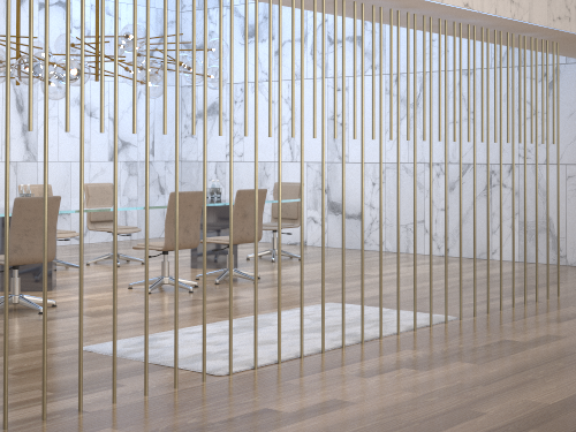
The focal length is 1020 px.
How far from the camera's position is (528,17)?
28.9ft

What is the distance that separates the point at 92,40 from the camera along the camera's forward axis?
15322 millimetres

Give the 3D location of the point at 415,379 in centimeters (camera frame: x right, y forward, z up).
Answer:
(76, 632, -98)

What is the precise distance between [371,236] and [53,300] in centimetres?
627

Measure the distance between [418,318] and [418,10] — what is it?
8.23 ft

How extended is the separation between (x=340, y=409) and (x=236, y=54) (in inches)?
441

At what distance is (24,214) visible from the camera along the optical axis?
27.9 ft

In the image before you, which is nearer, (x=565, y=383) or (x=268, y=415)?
(x=268, y=415)

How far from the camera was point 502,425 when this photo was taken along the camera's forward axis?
5.29 metres

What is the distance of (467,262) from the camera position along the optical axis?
523 inches

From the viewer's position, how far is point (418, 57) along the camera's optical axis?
14.1 metres

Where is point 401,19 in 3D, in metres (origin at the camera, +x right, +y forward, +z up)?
(0.95, 8.57, 1.66)

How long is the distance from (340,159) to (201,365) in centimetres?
873

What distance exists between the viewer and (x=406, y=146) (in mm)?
14297

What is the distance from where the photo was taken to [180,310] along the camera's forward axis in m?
8.92

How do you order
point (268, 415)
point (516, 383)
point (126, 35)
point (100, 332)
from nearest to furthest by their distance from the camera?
point (268, 415), point (516, 383), point (100, 332), point (126, 35)

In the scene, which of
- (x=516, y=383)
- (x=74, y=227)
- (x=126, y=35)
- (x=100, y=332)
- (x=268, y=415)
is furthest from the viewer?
(x=74, y=227)

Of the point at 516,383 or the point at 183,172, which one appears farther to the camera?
the point at 183,172

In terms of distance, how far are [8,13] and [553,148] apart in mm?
9358

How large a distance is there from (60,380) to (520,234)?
332 inches

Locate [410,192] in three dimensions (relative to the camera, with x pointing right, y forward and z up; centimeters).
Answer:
(169, 1429, 33)

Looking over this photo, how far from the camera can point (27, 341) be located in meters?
7.35

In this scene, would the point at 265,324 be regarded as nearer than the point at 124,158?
Yes
